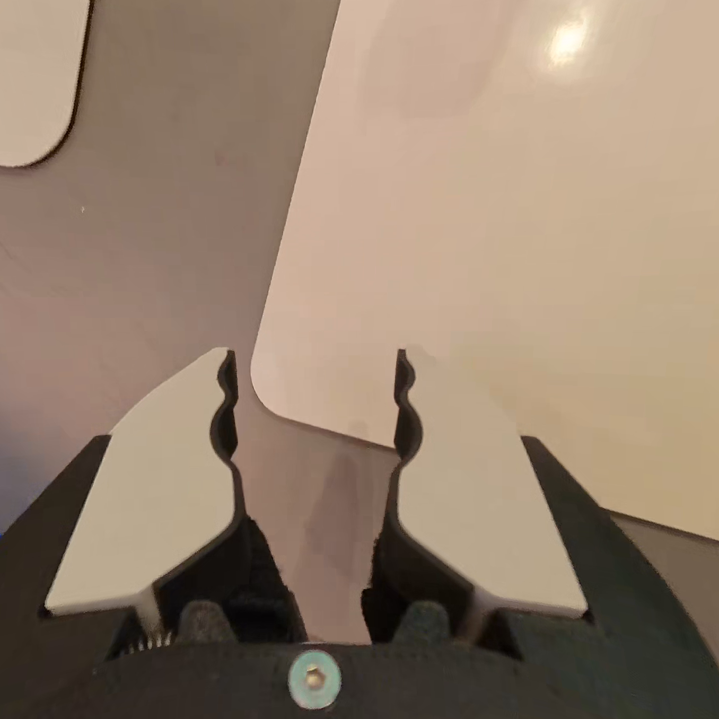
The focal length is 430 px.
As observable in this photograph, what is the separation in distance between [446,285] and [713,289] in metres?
0.10

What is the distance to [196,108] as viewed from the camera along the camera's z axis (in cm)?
19.1

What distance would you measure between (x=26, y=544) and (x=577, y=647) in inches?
3.21

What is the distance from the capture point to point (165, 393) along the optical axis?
0.322 feet

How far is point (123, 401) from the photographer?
0.617 ft

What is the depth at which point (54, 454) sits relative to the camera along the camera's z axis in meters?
0.19

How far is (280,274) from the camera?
188mm

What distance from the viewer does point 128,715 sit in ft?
0.14

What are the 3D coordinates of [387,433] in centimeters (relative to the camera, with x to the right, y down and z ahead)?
(1.0, 3.3, 18.4)

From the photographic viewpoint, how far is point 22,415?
18.9 centimetres

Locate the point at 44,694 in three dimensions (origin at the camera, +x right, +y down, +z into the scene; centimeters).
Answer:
(-3.8, 4.0, 4.4)

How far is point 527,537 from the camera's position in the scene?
71 mm

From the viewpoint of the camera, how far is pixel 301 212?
0.618 ft

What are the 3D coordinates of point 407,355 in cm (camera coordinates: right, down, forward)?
(1.2, 0.0, 12.1)

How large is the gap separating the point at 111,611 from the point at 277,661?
0.084ft
